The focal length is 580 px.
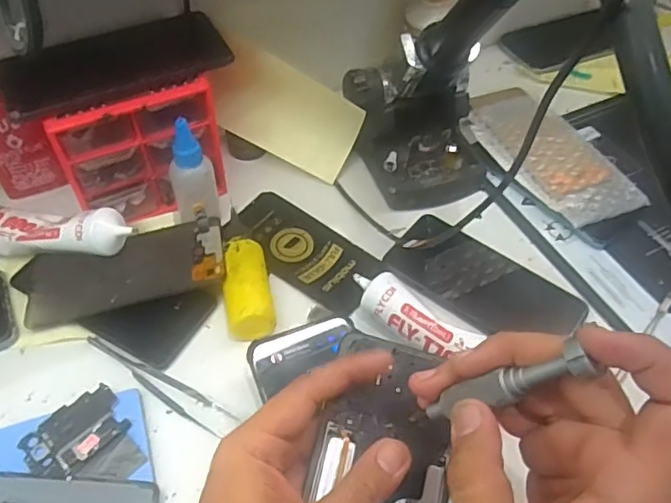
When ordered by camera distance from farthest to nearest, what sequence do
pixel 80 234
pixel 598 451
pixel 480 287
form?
pixel 480 287 → pixel 80 234 → pixel 598 451

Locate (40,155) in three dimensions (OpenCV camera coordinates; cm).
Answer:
(-25.5, -8.3, 50.2)

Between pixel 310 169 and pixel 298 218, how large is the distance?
6.0 centimetres

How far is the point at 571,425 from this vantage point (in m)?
0.242

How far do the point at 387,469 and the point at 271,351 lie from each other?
0.444ft

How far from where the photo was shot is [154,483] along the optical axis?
0.370m

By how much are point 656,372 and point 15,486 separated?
364 mm

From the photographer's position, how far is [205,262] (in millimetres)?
450

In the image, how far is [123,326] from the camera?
0.440 meters

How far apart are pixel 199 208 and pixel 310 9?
237mm

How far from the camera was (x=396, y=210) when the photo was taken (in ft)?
1.728

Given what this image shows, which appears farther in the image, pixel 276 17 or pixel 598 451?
pixel 276 17

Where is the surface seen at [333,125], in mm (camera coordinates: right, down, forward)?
(-2, -114, 526)

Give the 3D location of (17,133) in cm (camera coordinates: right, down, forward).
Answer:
(-26.1, -9.7, 47.7)

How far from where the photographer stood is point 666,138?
25.1 centimetres

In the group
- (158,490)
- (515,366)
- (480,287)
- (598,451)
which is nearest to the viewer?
(598,451)

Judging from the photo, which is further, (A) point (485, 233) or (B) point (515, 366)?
(A) point (485, 233)

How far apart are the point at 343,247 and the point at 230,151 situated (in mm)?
160

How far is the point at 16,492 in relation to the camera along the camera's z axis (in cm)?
35.9

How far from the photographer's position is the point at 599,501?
207 millimetres

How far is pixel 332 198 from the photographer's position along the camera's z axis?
1.772ft

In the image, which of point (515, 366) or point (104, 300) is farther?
point (104, 300)

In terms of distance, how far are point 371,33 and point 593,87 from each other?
0.270 metres
